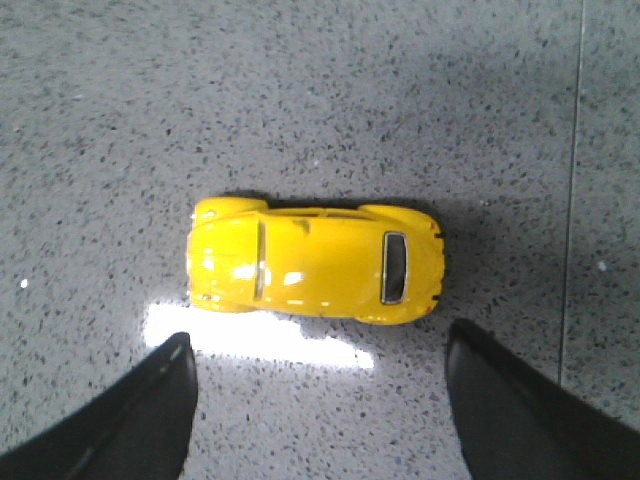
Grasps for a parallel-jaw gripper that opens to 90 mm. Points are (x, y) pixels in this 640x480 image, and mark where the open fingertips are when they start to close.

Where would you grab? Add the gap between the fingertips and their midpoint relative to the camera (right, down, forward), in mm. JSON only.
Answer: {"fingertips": [[311, 333], [319, 184]], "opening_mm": 63, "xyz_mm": [0, 13, 206]}

